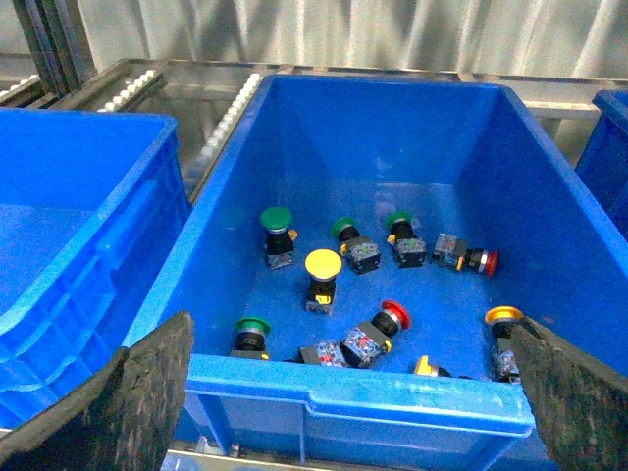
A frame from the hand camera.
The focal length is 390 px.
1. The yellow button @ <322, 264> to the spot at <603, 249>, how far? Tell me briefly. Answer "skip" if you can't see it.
approx 25.7 cm
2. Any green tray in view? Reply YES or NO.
NO.
